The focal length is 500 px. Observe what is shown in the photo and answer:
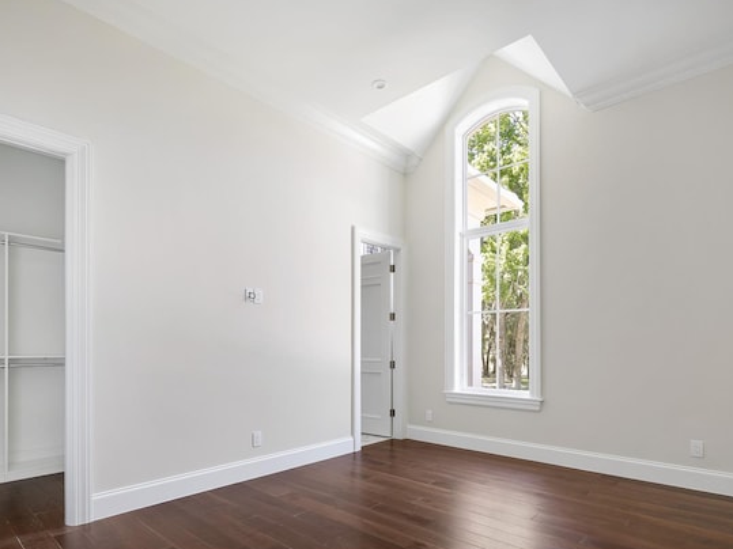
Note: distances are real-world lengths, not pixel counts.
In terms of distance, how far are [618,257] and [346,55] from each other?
9.17ft

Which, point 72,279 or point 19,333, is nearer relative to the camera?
point 72,279

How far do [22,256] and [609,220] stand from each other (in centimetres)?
499

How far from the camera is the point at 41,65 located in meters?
2.95

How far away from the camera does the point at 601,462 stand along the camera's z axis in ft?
13.8

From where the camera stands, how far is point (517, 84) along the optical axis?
4.96 m

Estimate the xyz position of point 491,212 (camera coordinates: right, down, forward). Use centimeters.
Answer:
(130, -65, 522)

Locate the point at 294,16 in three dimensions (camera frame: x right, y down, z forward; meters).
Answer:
(-0.50, -1.77, 3.41)

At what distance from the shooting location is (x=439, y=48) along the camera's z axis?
12.6 ft

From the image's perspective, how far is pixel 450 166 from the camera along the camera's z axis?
547 cm

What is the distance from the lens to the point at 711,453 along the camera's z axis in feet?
12.2

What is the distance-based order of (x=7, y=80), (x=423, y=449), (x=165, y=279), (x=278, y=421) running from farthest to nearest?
(x=423, y=449)
(x=278, y=421)
(x=165, y=279)
(x=7, y=80)

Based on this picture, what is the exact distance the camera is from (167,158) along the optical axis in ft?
11.7

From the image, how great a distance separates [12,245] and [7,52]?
1862mm

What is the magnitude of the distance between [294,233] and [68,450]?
7.78 feet

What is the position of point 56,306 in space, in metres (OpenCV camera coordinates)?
(-2.72, 0.28, 4.33)

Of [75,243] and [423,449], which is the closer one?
[75,243]

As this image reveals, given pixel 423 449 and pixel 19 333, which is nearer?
pixel 19 333

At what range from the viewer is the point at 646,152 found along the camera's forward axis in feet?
13.6

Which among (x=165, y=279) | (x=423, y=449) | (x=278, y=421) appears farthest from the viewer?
(x=423, y=449)

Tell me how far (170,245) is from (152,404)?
43.6 inches

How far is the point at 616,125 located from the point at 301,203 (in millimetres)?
2834

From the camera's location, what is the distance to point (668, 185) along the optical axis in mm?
4014
